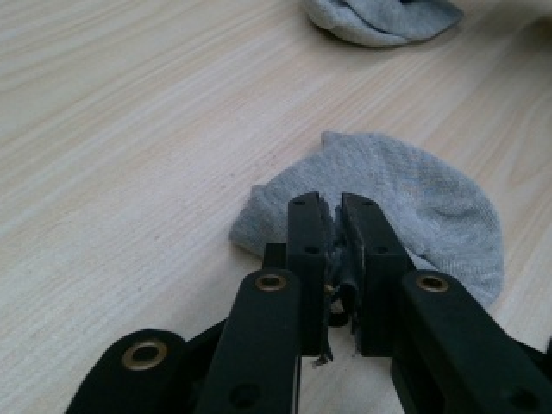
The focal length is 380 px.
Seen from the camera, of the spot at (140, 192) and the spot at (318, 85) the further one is the spot at (318, 85).
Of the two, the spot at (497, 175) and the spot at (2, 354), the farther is the spot at (497, 175).
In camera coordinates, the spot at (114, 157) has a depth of fifteen centimetres.
